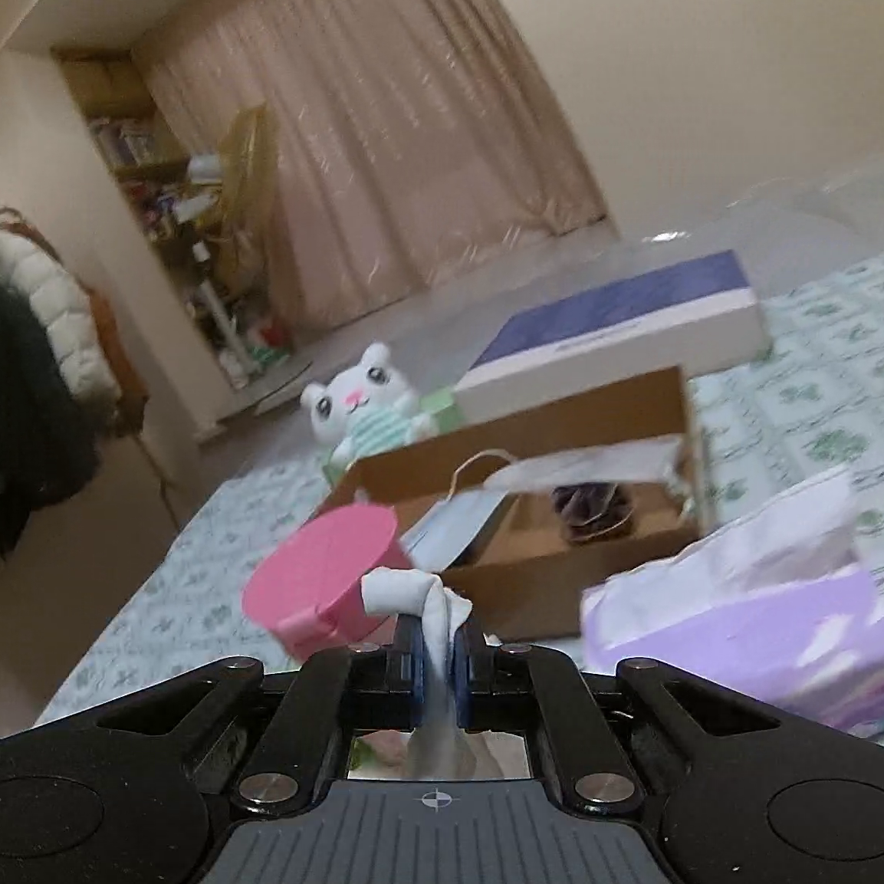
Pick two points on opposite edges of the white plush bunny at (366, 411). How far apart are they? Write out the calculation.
Physical size ≈ 12.5 cm
Edge pixels: (320, 441), (409, 385)
Size in pixels = √((409 − 320)² + (441 − 385)²) = 105 px
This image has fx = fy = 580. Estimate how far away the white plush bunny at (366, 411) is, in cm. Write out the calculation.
Distance = focal length × physical size / size in pixels = 580 × 12.5 / 105 = 69.0 cm
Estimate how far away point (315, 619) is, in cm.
24.4
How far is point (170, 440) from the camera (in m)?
1.769
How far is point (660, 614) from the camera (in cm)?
22.8
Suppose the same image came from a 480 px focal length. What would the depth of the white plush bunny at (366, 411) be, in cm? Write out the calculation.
Distance = focal length × physical size / size in pixels = 480 × 12.5 / 105 = 57.1 cm
